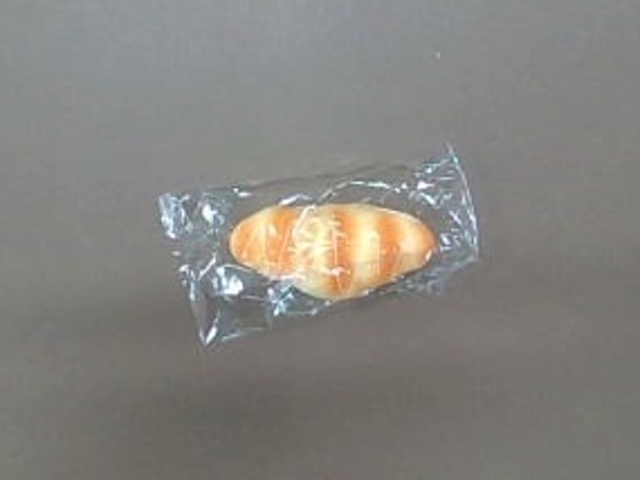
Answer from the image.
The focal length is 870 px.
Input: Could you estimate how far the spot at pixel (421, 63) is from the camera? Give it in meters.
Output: Approximately 0.571 m
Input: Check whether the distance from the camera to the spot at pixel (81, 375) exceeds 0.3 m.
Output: Yep
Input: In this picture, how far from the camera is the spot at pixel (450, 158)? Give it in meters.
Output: Approximately 0.582 m
